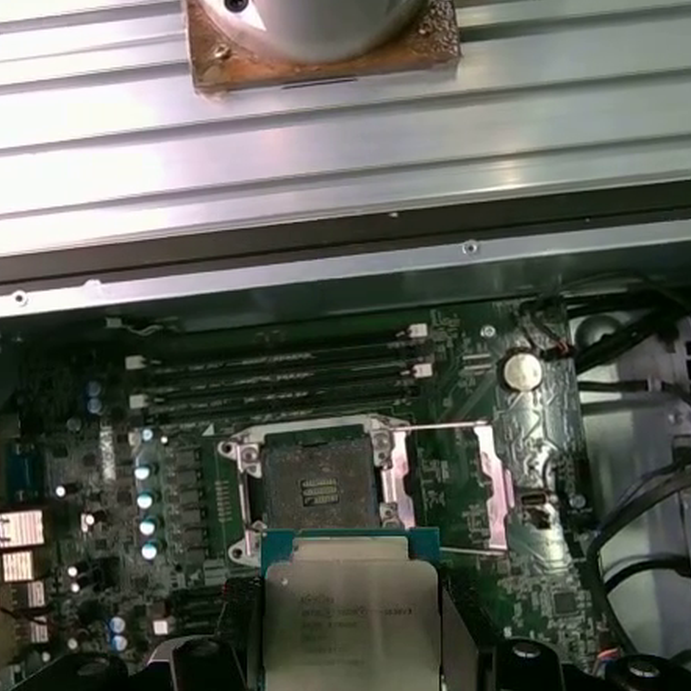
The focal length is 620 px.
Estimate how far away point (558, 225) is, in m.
0.185
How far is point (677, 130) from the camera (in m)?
0.351
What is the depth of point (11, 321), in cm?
20.1
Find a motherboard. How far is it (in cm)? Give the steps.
Location: (172, 443)
Endpoints: (10, 486), (586, 484)
Span in the image = √((586 - 10)² + (486 - 484)²) = 576 px
Actual span ≈ 30.2 cm
Depth = focal length × actual span / span in the image = 620 × 30.2 / 576 = 32.5 cm
